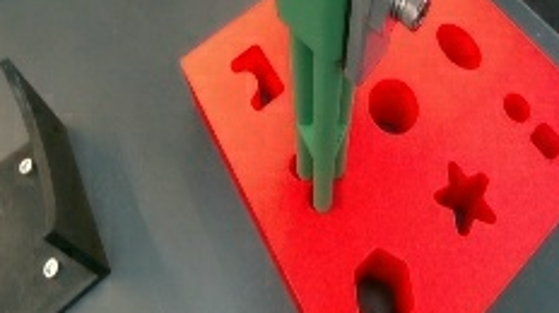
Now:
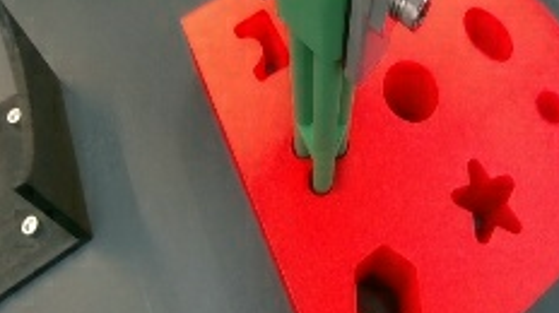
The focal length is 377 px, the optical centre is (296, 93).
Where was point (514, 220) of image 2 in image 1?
[489, 212]
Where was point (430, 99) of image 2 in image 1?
[411, 112]
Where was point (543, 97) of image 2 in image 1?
[509, 99]
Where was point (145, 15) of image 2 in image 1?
[142, 55]
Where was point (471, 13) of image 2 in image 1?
[443, 29]
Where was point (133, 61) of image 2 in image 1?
[134, 100]
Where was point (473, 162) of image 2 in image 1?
[452, 164]
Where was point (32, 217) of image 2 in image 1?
[52, 260]
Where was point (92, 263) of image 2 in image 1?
[112, 296]
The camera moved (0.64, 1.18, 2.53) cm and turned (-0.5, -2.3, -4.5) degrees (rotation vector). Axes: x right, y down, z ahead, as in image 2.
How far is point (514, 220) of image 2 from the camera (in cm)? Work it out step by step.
Match in image 1: (489, 212)
Lens distortion: small, but non-square pixels can throw off triangulation
Estimated depth ≈ 20.7 cm
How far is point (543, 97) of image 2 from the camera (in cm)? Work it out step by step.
Match in image 1: (509, 99)
Lens distortion: small
Without the rotation = (509, 99) rotated by (0.5, 2.3, 4.5) degrees = (528, 114)
Parallax in y = 114 − 97 = 17 px
Pixels from centre = 114 − 93 = 21 px
Depth = (focal length × move down − pixels from centre × move ahead) / parallax = (377 × 1.18 − 21 × 2.53) / 17 = (444.86 − 53.13) / 17 = 391.73 / 17 = 23.0 cm
